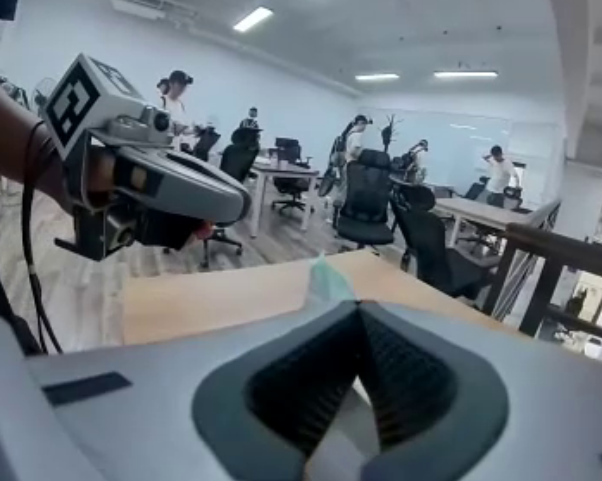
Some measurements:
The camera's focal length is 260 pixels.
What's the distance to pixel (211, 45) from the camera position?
4.38 meters
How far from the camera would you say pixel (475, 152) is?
4.38 meters
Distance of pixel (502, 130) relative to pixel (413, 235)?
4.56 meters
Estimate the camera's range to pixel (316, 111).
5.83 meters
